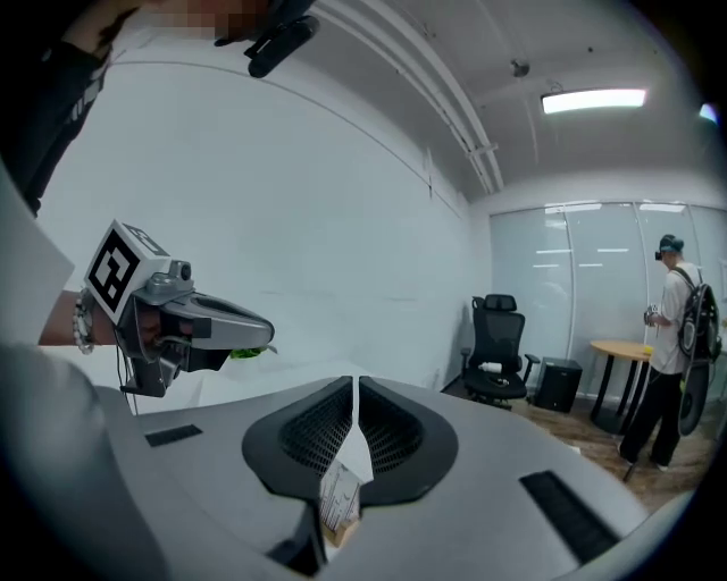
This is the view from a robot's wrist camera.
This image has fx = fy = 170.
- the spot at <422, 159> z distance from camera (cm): 136.4
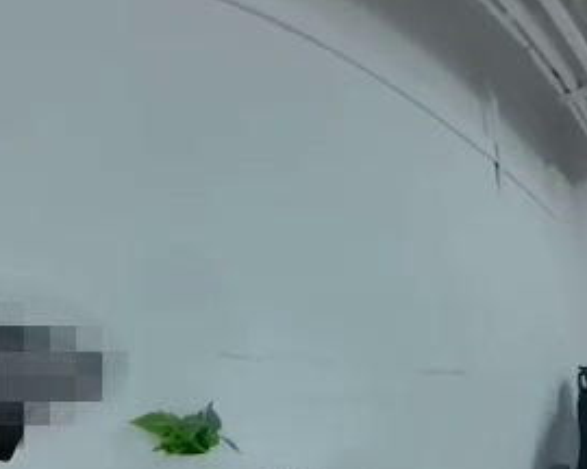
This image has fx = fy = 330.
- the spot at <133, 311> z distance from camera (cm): 68.2
